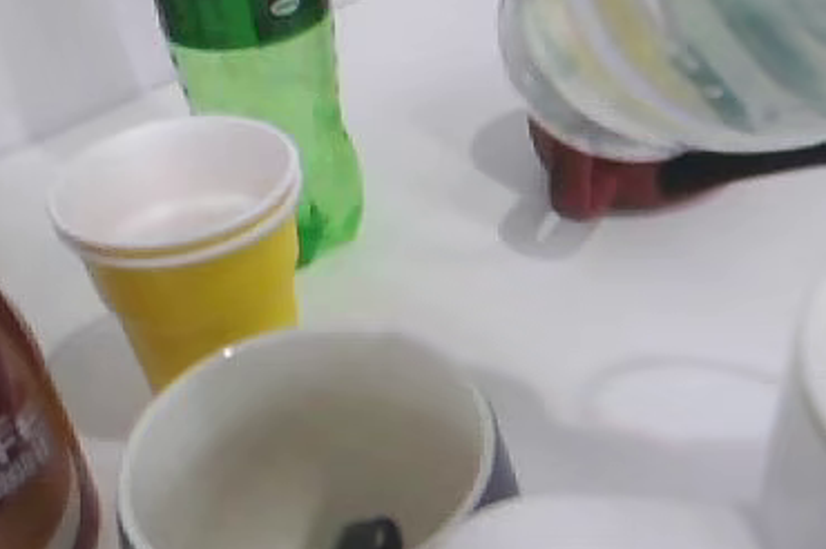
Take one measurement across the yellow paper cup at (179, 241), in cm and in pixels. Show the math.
Physical span: about 6.5 cm
Edges: (95, 283), (299, 183)
Span in the image = sqrt((299 - 95)^2 + (283 - 183)^2) = 227 px
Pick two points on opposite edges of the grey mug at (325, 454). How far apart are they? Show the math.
Physical span: about 7.6 cm
Edges: (121, 526), (485, 398)
Span in the image = sqrt((485 - 121)^2 + (526 - 398)^2) = 386 px
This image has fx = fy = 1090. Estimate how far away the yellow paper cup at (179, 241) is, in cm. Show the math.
Depth = focal length * physical span / span in the image = 1090 * 6.5 / 227 = 31.2 cm
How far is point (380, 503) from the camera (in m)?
0.259
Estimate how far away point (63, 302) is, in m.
0.424
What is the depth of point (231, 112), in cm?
38.7
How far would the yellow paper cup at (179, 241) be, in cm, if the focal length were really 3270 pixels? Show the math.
Depth = focal length * physical span / span in the image = 3270 * 6.5 / 227 = 93.6 cm
